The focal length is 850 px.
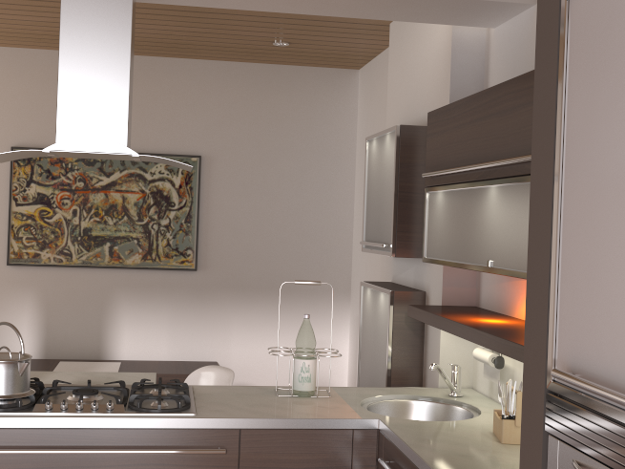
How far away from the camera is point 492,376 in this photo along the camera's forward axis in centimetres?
333

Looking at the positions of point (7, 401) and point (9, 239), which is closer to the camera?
point (7, 401)

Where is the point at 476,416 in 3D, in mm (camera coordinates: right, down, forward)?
(597, 664, 3112)

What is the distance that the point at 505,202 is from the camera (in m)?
2.60

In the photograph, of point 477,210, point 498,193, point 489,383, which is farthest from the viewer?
point 489,383

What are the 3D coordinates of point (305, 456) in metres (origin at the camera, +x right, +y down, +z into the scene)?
(-0.02, 0.77, 2.96)

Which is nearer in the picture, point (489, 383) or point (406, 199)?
point (489, 383)

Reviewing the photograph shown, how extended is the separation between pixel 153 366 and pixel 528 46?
3403mm

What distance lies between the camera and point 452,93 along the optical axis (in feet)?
11.9

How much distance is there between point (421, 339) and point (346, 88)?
266 cm

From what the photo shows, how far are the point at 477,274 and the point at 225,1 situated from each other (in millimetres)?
1548

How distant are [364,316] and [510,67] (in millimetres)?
1540

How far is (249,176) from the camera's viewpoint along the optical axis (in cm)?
593

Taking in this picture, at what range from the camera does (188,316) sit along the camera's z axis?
5.87 m

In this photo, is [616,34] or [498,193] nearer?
[616,34]

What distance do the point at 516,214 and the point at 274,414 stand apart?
1130 mm

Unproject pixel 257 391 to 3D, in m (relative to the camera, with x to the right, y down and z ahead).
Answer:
(-0.22, 0.63, 3.41)

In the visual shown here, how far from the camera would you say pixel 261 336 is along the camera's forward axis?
597 centimetres

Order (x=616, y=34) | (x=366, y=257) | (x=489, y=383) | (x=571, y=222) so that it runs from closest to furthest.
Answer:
(x=616, y=34), (x=571, y=222), (x=489, y=383), (x=366, y=257)

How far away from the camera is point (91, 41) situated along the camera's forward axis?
296cm

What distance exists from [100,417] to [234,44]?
10.1ft

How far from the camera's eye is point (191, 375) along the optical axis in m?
4.35

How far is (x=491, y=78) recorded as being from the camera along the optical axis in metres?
3.56
